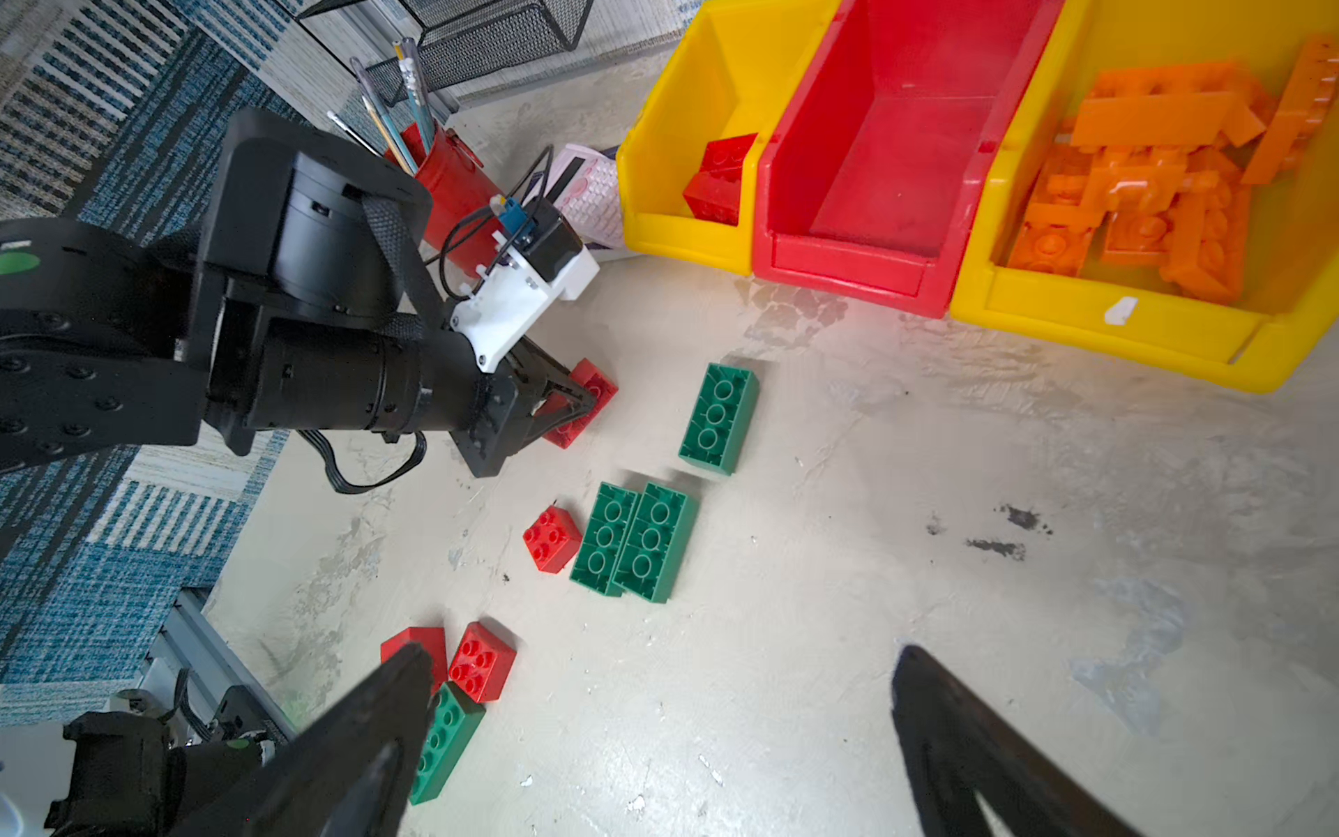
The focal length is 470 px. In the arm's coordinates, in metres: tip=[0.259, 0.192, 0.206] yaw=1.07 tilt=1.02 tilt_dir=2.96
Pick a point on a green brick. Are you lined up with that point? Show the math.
Green brick: pixel (722, 411)
Spot straight below the gripper: (824, 671)
Gap right in the image ≈ -0.037 m
Gap up in the image ≈ 0.141 m
Image right, in the arm's axes = (cos(yaw), sin(yaw)) = (cos(1.07), sin(1.07)) = (0.480, 0.877)
Image up, in the arm's axes = (-sin(yaw), cos(yaw)) = (-0.877, 0.480)
Move = gap right · image right + gap up · image up = -0.037 · (0.480, 0.877) + 0.141 · (-0.877, 0.480) = (-0.141, 0.035) m
Target = tip + move = (0.259, 0.192) + (-0.141, 0.035) = (0.118, 0.227) m
Distance to move = √((-0.141)² + 0.035²) = 0.145 m
Lined up (within 0.02 m)? 0.145 ≥ 0.02, so no
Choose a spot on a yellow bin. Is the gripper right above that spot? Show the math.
Yellow bin: pixel (736, 68)
Spot straight below the gripper: (824, 671)
Gap right in the image ≈ 0.005 m, after correcting for the viewing angle (in raw pixels, the point is left of the landing spot)
Gap up in the image ≈ 0.419 m
Image right, in the arm's axes = (cos(yaw), sin(yaw)) = (cos(1.07), sin(1.07)) = (0.480, 0.877)
Image up, in the arm's axes = (-sin(yaw), cos(yaw)) = (-0.877, 0.480)
Move = gap right · image right + gap up · image up = 0.005 · (0.480, 0.877) + 0.419 · (-0.877, 0.480) = (-0.365, 0.206) m
Target = tip + move = (0.259, 0.192) + (-0.365, 0.206) = (-0.106, 0.398) m
Distance to move = √((-0.365)² + 0.206²) = 0.419 m
Lined up (within 0.02 m)? 0.419 ≥ 0.02, so no
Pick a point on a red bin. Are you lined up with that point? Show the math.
Red bin: pixel (890, 132)
Spot straight below the gripper: (824, 671)
Gap right in the image ≈ 0.101 m
Gap up in the image ≈ 0.322 m
Image right, in the arm's axes = (cos(yaw), sin(yaw)) = (cos(1.07), sin(1.07)) = (0.480, 0.877)
Image up, in the arm's axes = (-sin(yaw), cos(yaw)) = (-0.877, 0.480)
Move = gap right · image right + gap up · image up = 0.101 · (0.480, 0.877) + 0.322 · (-0.877, 0.480) = (-0.234, 0.243) m
Target = tip + move = (0.259, 0.192) + (-0.234, 0.243) = (0.025, 0.435) m
Distance to move = √((-0.234)² + 0.243²) = 0.337 m
Lined up (within 0.02 m)? 0.337 ≥ 0.02, so no
